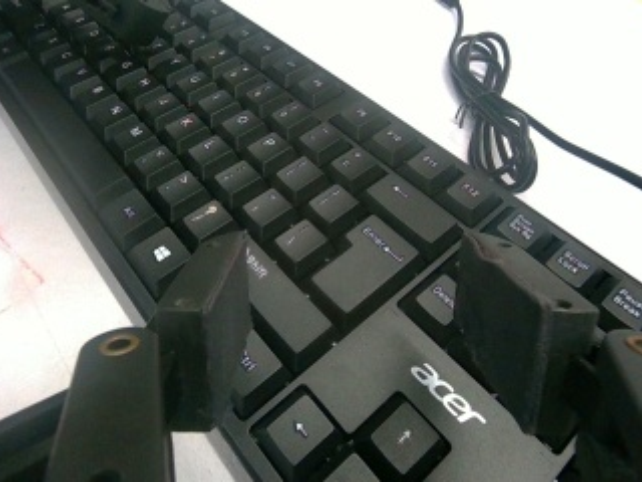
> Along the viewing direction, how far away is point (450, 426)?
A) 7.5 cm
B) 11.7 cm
B
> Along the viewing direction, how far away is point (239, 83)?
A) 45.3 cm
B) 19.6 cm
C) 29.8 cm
B
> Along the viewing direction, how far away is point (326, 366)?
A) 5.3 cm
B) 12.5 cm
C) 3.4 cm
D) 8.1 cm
B
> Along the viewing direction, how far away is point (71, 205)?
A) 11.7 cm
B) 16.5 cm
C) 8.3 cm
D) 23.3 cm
B
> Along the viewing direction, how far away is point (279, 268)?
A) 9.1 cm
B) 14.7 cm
B
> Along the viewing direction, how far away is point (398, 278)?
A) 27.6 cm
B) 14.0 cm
B
